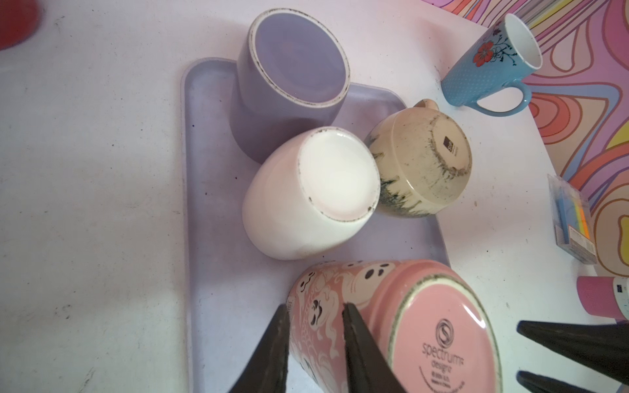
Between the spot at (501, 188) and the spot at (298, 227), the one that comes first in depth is the spot at (298, 227).
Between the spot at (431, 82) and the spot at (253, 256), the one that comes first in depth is the spot at (253, 256).
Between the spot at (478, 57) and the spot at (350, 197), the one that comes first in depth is the spot at (350, 197).
